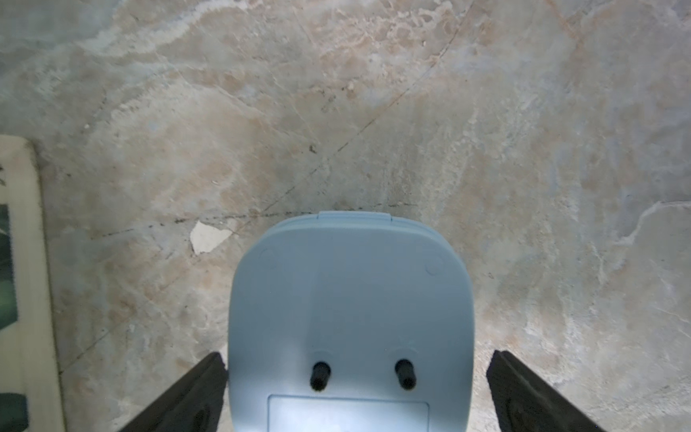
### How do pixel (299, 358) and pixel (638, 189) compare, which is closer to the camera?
pixel (299, 358)

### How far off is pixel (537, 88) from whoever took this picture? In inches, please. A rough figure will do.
around 5 inches

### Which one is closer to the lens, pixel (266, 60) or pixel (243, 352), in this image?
pixel (243, 352)

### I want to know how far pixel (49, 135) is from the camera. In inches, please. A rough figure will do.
around 5 inches

